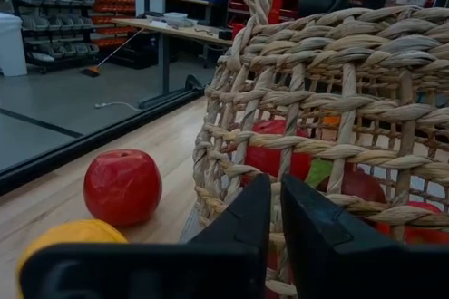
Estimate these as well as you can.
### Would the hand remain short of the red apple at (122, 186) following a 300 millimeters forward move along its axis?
No

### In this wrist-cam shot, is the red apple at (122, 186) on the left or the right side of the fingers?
left

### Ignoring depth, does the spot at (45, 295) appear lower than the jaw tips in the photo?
Yes

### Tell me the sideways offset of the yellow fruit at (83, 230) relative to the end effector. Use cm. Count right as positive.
-13.2

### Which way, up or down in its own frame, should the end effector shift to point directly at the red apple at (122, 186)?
down

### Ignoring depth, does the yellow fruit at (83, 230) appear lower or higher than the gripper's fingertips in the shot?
Lower

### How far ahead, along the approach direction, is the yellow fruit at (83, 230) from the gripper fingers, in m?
0.078

